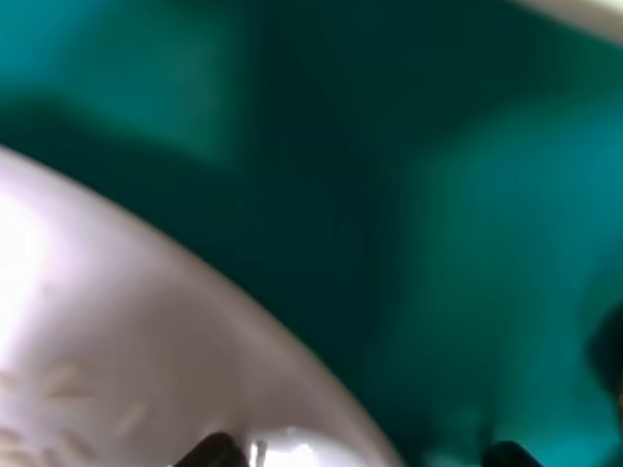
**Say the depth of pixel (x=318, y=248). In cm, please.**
Its depth is about 9.2 centimeters.

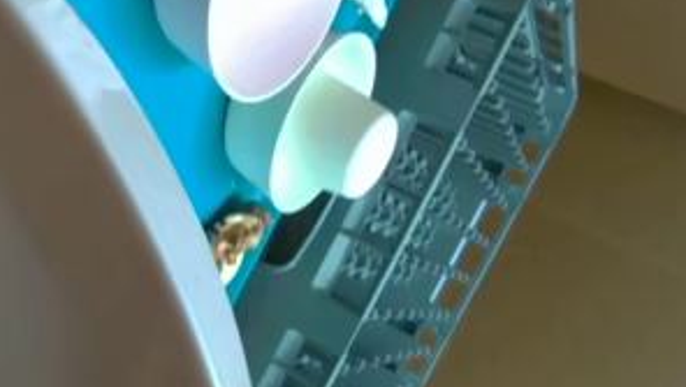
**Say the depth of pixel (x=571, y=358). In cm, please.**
Its depth is about 112.4 centimeters.

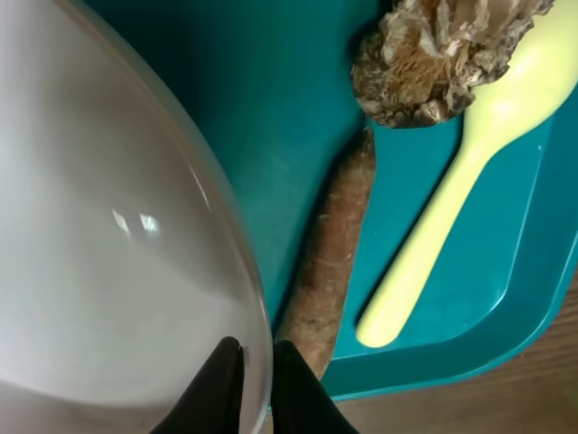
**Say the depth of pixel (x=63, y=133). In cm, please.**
Its depth is about 10.3 centimeters.

